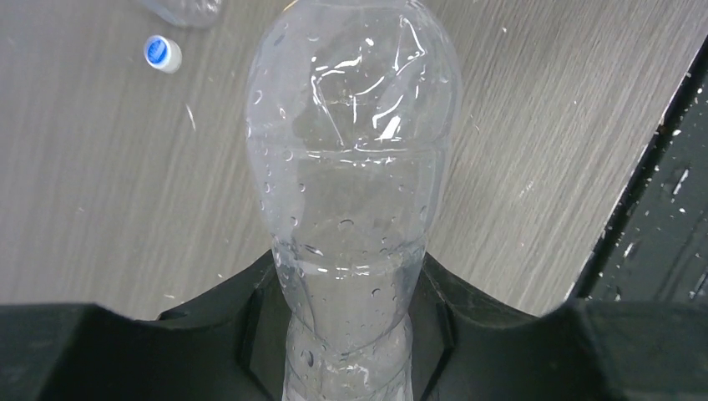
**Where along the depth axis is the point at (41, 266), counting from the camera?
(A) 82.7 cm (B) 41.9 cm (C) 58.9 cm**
(B) 41.9 cm

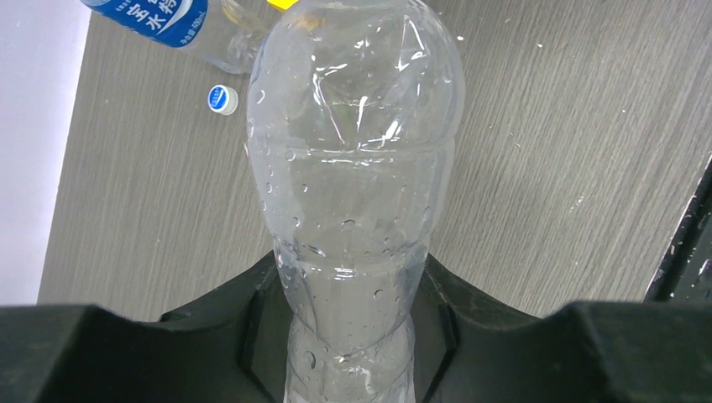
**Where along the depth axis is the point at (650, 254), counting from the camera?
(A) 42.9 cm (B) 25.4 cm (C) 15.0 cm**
(B) 25.4 cm

